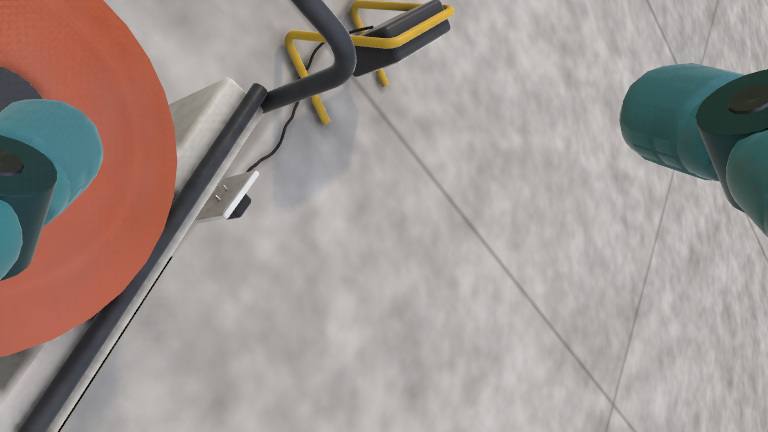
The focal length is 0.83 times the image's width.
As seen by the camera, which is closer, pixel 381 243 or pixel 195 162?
pixel 195 162

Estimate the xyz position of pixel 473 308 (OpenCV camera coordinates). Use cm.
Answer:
(23.3, 24.1, 167.3)

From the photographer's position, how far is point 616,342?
7.254 feet

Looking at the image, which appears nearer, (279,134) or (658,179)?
(279,134)

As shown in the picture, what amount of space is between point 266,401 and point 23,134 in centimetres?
117.4

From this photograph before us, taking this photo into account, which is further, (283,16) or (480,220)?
(480,220)

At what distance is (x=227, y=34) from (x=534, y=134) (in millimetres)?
1062

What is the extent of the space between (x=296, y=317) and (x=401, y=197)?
1.337 feet

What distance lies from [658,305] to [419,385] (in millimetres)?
1382

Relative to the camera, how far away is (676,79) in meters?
0.113

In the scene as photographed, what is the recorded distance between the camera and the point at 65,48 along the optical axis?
1.686ft

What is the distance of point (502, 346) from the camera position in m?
1.747

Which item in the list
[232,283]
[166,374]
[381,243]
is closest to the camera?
[166,374]

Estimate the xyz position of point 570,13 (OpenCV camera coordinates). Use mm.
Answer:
(637, -691, 2190)

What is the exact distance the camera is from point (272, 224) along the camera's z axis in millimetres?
1254

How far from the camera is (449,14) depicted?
1.273 m

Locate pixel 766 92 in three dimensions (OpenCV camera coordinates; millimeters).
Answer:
(58, -19, 97)

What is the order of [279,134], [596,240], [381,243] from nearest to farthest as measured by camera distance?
[279,134], [381,243], [596,240]

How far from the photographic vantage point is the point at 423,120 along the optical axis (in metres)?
1.599

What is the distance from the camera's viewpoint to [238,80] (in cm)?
122.8

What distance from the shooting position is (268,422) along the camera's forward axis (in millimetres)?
1207

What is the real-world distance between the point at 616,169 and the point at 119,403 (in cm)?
188.1

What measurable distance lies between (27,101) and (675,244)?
2839mm
